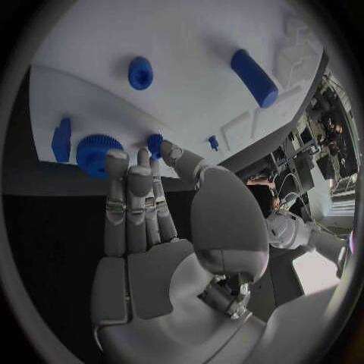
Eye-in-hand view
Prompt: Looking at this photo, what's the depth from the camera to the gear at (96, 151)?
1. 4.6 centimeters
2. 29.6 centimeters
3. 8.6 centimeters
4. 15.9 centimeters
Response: 3. 8.6 centimeters

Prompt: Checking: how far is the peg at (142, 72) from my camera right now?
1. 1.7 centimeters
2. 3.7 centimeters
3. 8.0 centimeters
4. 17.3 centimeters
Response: 2. 3.7 centimeters

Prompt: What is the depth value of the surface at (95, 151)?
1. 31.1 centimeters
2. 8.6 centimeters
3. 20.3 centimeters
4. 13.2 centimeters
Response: 2. 8.6 centimeters

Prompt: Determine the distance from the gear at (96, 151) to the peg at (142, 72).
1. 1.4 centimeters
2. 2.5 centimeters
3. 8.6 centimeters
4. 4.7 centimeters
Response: 3. 8.6 centimeters

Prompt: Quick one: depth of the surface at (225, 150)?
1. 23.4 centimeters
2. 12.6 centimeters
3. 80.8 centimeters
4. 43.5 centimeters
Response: 1. 23.4 centimeters

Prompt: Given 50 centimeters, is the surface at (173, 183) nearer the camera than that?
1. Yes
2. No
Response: 1. Yes

